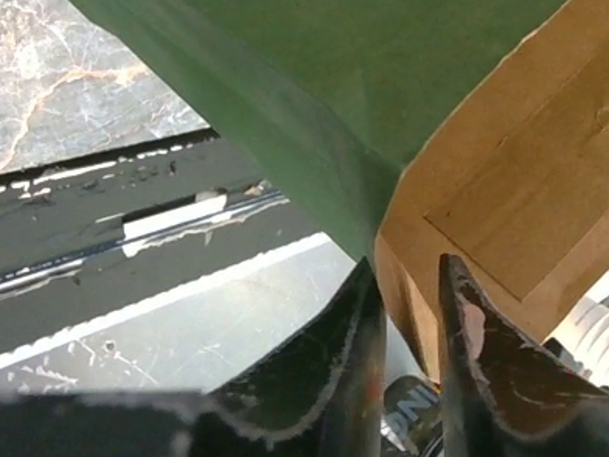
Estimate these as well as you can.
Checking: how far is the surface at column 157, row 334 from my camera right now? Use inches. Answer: ~19.9 in.
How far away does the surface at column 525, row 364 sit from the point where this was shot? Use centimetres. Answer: ~8.2 cm.
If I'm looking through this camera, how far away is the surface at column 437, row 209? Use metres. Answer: ~0.196 m.
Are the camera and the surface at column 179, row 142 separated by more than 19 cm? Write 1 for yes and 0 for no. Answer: 1
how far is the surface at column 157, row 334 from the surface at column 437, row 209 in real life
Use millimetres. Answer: ~349 mm.
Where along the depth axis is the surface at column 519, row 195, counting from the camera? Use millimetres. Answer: ~188 mm.
